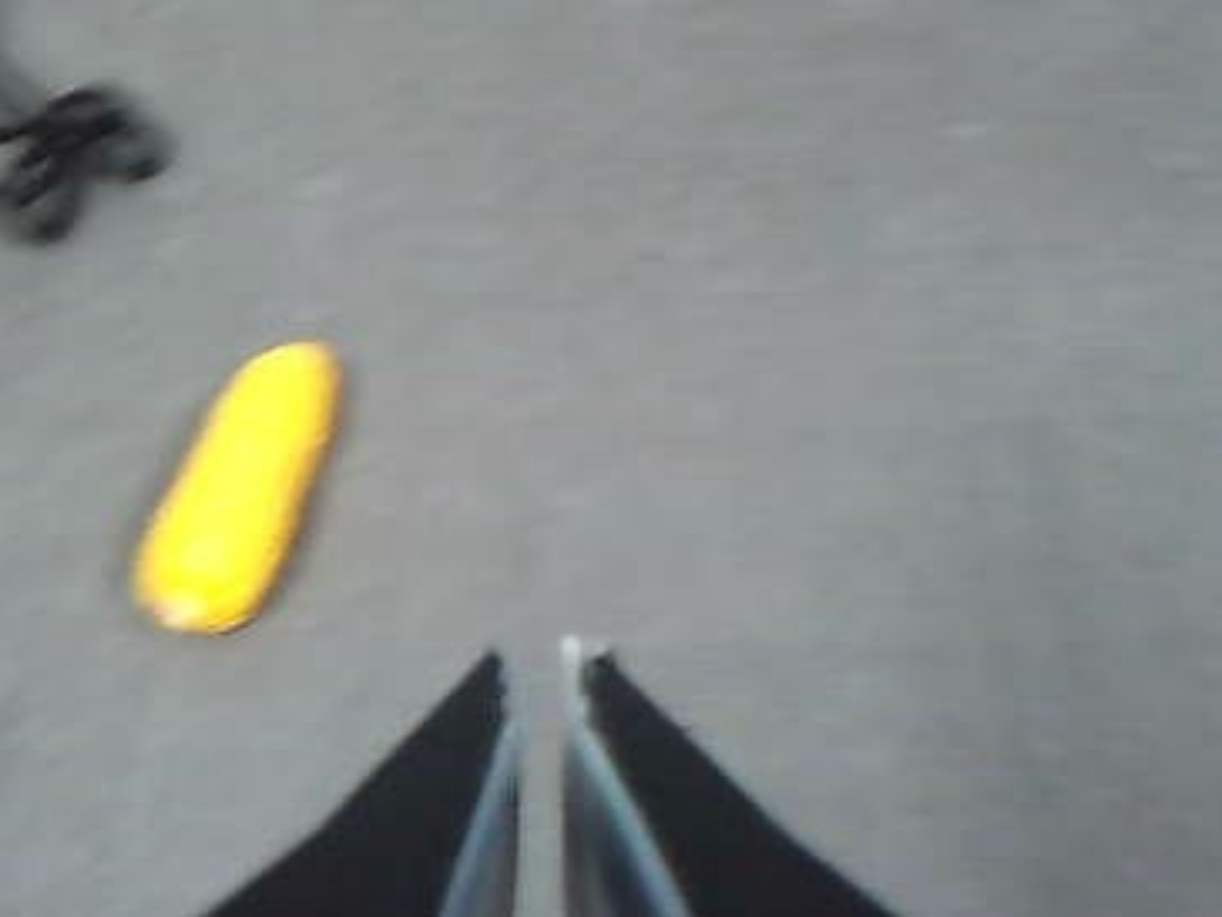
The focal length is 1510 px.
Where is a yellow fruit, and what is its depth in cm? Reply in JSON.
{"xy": [219, 532], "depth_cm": 53.7}
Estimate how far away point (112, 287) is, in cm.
68.0
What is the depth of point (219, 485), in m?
0.550
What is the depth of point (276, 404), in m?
0.582
